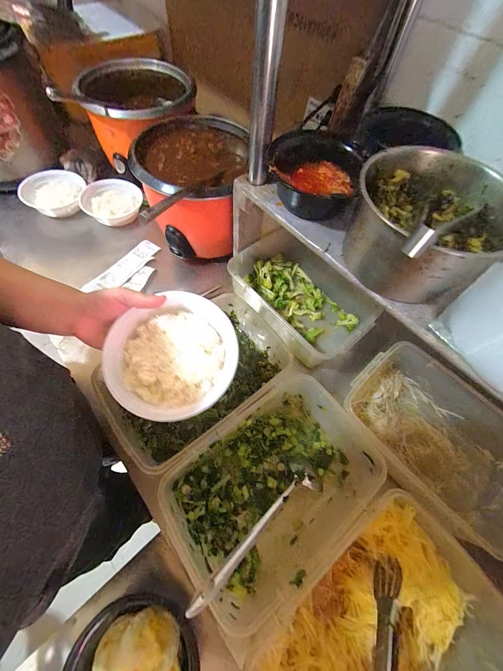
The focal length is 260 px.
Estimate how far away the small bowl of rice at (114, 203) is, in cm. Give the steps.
Opposite edges: (79, 202), (142, 202)
Actual size across the line of sight ~ 18.8 cm
Size in pixels = 142 - 79 = 63 px
Depth = focal length * actual size / size in pixels = 260 * 18.8 / 63 = 77.6 cm
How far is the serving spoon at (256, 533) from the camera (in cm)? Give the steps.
Opposite edges: (311, 474), (185, 615)
Actual size across the line of sight ~ 27.6 cm
Size in pixels = sqrt((311 - 185)**2 + (615 - 474)**2) = 189 px
Depth = focal length * actual size / size in pixels = 260 * 27.6 / 189 = 38.0 cm
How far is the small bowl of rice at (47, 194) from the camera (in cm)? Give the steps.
Opposite edges: (17, 188), (85, 188)
Actual size across the line of sight ~ 19.8 cm
Size in pixels = 85 - 17 = 68 px
Depth = focal length * actual size / size in pixels = 260 * 19.8 / 68 = 75.7 cm
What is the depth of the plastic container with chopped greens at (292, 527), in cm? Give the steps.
Opposite edges: (353, 419), (191, 581)
Actual size across the line of sight ~ 37.9 cm
Size in pixels = sqrt((353 - 191)**2 + (581 - 419)**2) = 229 px
Depth = focal length * actual size / size in pixels = 260 * 37.9 / 229 = 43.0 cm
